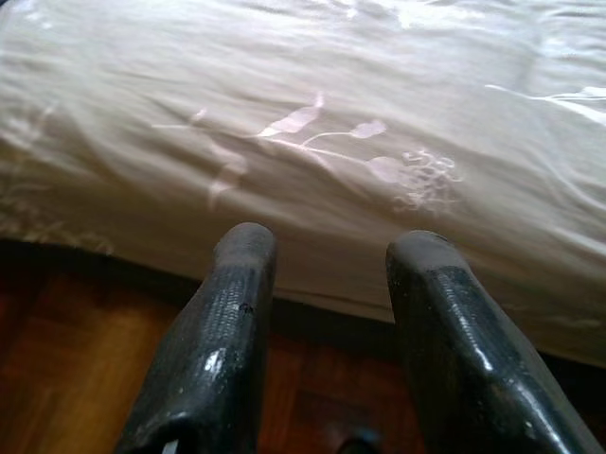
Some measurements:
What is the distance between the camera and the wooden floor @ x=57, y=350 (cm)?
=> 79.3 cm
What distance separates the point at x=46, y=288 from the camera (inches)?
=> 32.9 in
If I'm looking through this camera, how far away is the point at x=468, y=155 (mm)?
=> 319 mm
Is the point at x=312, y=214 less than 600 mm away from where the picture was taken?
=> Yes
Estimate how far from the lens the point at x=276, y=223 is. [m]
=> 0.327 m
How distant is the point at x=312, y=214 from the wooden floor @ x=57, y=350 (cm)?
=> 75.4 cm
